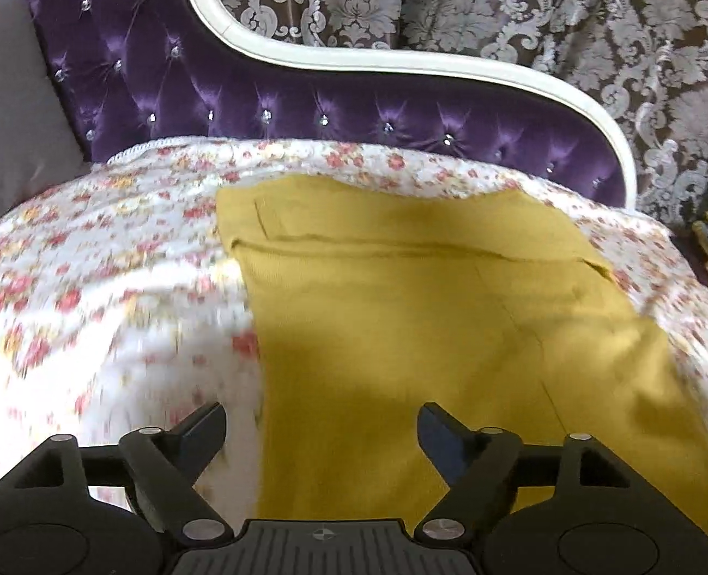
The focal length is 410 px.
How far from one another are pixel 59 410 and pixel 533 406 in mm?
315

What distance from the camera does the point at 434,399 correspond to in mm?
234

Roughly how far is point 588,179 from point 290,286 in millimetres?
573

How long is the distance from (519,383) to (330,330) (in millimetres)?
133

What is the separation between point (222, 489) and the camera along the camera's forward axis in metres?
0.173

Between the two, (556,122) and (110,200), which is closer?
(110,200)

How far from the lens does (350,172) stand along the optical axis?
51.3 centimetres

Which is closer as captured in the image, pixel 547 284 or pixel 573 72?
pixel 547 284

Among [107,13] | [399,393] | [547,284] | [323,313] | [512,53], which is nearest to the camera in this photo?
[399,393]

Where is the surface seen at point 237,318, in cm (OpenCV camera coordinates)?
(-7.9, 2.0, 26.8)

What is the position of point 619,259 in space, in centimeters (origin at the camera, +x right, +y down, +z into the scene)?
(36.4, -4.5, 46.8)

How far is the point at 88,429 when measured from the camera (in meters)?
0.180

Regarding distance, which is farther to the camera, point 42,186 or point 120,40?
point 120,40

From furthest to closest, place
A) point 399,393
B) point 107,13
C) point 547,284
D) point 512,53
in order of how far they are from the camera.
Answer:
point 512,53
point 107,13
point 547,284
point 399,393

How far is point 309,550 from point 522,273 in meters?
0.362

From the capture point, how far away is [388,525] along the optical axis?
0.060 m

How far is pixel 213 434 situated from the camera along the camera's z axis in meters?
0.119

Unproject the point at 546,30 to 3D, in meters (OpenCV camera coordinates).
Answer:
(0.314, -0.414, 0.501)

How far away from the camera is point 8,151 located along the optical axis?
0.330 metres

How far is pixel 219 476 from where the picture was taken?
179 millimetres

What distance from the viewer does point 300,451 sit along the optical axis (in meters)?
0.196

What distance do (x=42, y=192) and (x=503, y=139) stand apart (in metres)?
0.658

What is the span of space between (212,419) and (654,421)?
29.9cm
